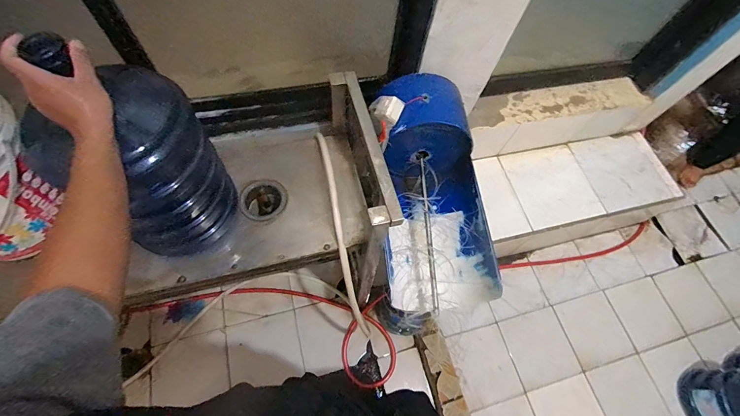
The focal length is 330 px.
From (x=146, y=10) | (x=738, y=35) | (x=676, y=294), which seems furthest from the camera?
(x=676, y=294)

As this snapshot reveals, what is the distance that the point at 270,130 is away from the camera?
103.6 centimetres

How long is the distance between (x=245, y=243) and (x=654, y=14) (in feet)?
5.780

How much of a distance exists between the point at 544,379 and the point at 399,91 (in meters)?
1.353

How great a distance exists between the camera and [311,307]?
1467 mm

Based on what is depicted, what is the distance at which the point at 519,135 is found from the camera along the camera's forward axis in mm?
1555

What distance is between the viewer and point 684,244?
180.3 cm

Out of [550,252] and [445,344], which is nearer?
[445,344]

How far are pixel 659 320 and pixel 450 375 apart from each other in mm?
1109

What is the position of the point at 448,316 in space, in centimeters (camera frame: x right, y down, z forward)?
(34.7, 48.0, 146.3)

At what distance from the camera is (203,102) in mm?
925

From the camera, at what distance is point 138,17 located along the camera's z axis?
0.732m

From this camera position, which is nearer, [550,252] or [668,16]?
[668,16]

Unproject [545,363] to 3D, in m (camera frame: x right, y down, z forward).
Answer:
(0.770, 0.681, 1.452)

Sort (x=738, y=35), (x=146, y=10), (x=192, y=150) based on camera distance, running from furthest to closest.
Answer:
(x=738, y=35) > (x=146, y=10) > (x=192, y=150)

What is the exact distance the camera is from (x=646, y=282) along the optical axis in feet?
5.485

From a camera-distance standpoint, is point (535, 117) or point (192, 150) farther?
point (535, 117)

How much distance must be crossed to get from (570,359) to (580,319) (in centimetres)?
20.6

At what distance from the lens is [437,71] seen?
980mm

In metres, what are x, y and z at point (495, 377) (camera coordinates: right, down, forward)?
(0.540, 0.726, 1.422)

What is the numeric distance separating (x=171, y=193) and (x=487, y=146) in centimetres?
126.7

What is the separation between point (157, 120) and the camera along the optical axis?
21.04 inches

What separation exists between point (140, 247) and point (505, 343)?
1.431 metres
